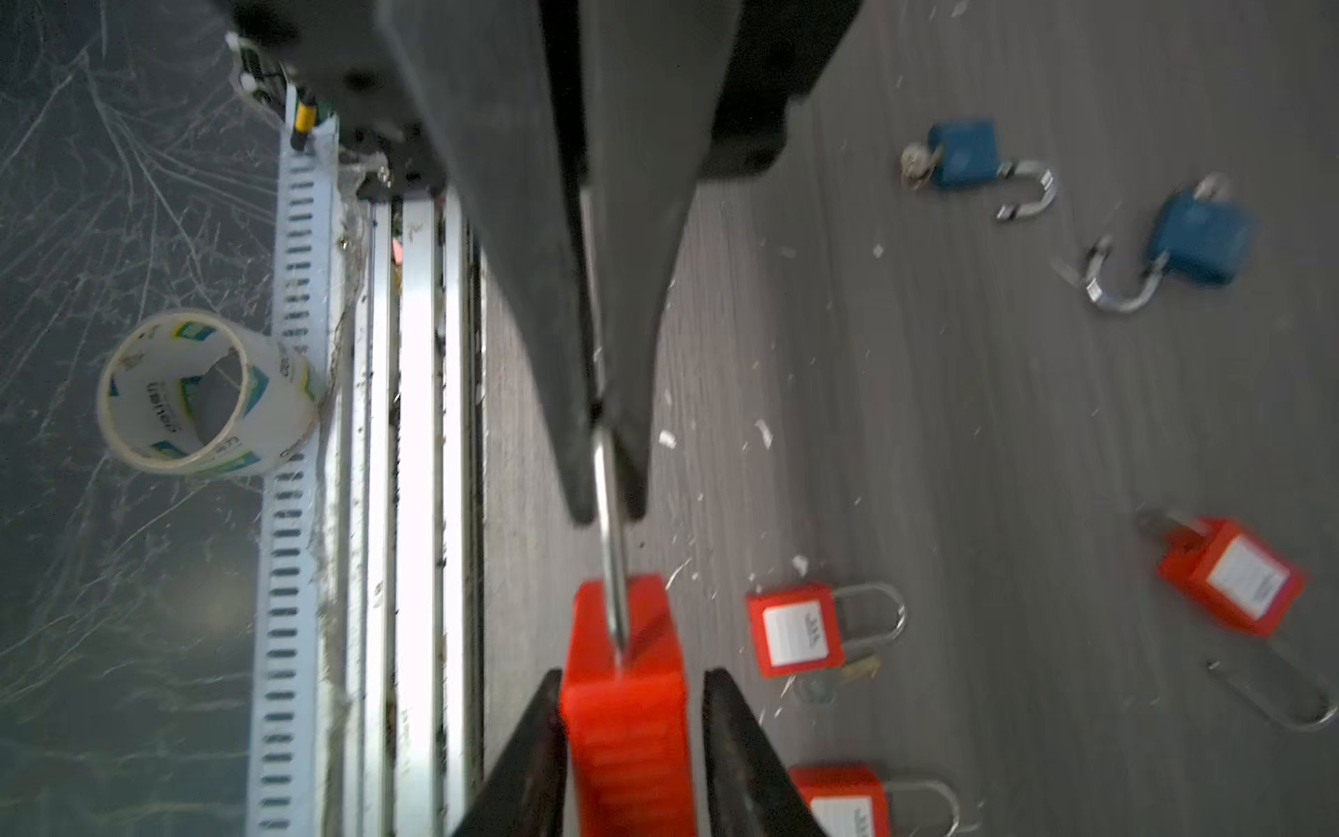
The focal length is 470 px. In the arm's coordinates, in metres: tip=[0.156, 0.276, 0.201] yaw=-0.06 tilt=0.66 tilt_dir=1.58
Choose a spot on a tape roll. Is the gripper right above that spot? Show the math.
Tape roll: pixel (203, 395)
Where the gripper would land: (637, 689)
Offset right in the image ≈ -0.290 m
Offset up in the image ≈ 0.107 m
Image right, in the arm's axes = (cos(yaw), sin(yaw)) = (cos(-0.06), sin(-0.06)) = (0.998, -0.060)
Image up, in the arm's axes = (-sin(yaw), cos(yaw)) = (0.060, 0.998)
Move = offset right × image right + offset up × image up = -0.290 × (0.998, -0.060) + 0.107 × (0.060, 0.998) = (-0.283, 0.124) m
Goal = tip + move = (0.156, 0.276) + (-0.283, 0.124) = (-0.127, 0.400) m
Length of the move = √((-0.283)² + 0.124²) = 0.309 m
Lined up (within 0.02 m)? 0.309 ≥ 0.02, so no
